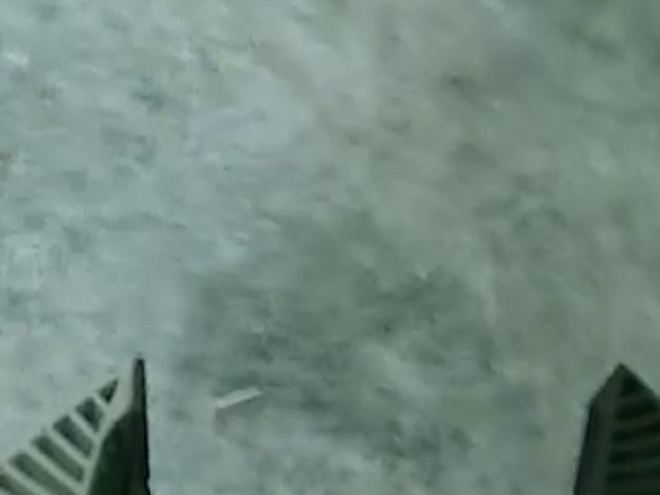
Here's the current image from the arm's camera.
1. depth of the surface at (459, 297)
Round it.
15 centimetres
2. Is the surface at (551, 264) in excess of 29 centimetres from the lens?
no
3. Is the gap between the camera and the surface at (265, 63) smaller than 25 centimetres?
yes
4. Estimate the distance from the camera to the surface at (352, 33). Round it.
14 centimetres
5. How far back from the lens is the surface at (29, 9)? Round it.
13 centimetres
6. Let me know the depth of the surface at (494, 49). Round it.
14 centimetres
